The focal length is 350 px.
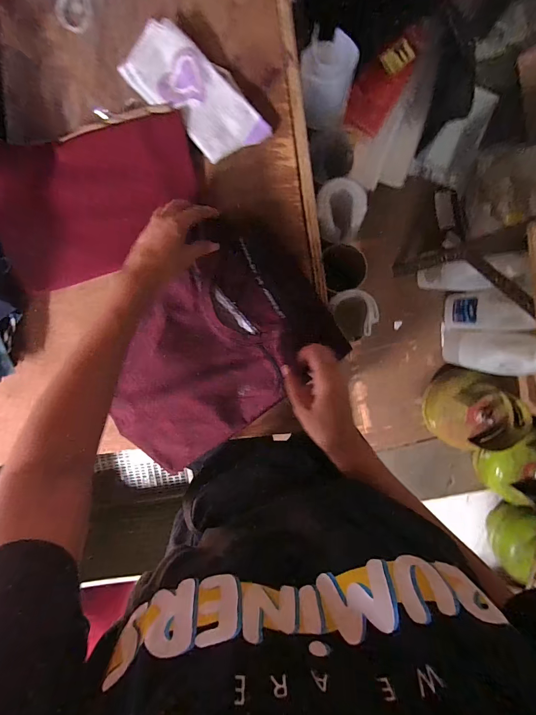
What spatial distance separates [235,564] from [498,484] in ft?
3.90

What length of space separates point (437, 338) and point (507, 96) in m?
0.91

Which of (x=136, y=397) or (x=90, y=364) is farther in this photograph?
(x=136, y=397)

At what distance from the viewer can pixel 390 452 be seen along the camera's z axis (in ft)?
4.24

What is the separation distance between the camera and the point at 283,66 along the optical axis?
1.602 feet

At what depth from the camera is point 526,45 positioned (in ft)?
3.87

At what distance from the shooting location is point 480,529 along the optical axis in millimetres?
1306

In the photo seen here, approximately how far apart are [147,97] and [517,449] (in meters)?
1.26

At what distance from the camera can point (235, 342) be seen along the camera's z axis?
49.5 centimetres

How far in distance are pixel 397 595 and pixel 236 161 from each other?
52.6 centimetres

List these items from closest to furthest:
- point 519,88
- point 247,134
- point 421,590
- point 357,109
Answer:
1. point 421,590
2. point 247,134
3. point 357,109
4. point 519,88

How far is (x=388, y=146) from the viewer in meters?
0.90

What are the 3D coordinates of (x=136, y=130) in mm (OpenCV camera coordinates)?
(-179, -308, 480)

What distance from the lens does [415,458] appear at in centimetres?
128.9

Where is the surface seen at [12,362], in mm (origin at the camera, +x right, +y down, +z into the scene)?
(-384, 8, 529)

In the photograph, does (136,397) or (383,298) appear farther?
(383,298)

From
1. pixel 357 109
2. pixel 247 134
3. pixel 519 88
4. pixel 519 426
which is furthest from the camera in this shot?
pixel 519 88

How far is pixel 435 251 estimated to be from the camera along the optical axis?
1203 millimetres

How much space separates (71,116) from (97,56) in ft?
0.30

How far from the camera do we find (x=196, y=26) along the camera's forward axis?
48.5cm

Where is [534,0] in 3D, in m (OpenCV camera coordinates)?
(0.848, -1.135, 1.120)

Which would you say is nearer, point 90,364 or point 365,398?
point 90,364

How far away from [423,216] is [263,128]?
0.97m
